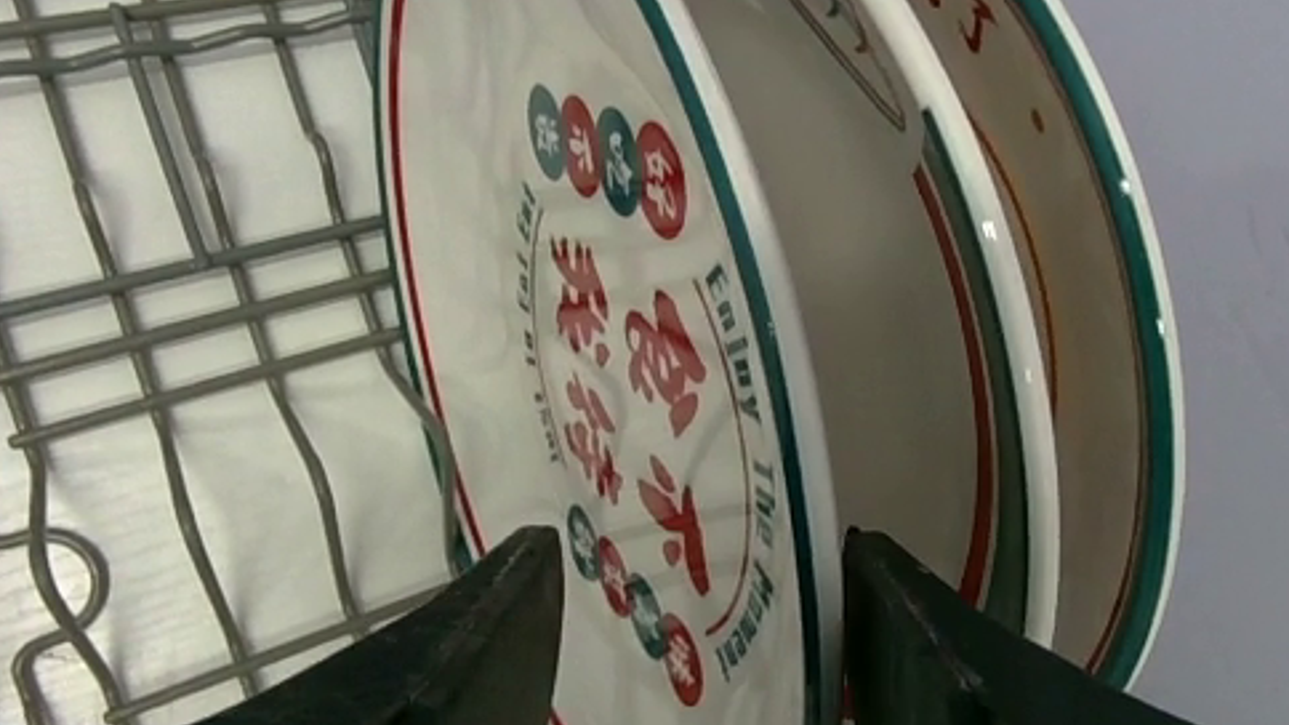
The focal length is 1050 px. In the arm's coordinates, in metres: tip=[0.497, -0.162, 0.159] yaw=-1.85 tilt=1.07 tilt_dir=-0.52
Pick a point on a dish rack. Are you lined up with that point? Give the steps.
Dish rack: at (121, 251)
Going straight down, the gripper lands at: (697, 550)
Error right in the image ~ -0.096 m
Error up in the image ~ 0.078 m
Image right, in the arm's axes = (cos(yaw), sin(yaw)) = (cos(-1.85), sin(-1.85)) = (-0.276, -0.961)
Image up, in the arm's axes = (-sin(yaw), cos(yaw)) = (0.961, -0.276)
Move = error right * image right + error up * image up = -0.096 * (-0.276, -0.961) + 0.078 * (0.961, -0.276) = (0.101, 0.071) m
Goal = tip + move = (0.497, -0.162) + (0.101, 0.071) = (0.598, -0.091) m
Distance to move = sqrt(0.101**2 + 0.071**2) = 0.123 m
Lined up (within 0.02 m)? 0.123 >= 0.02, so no
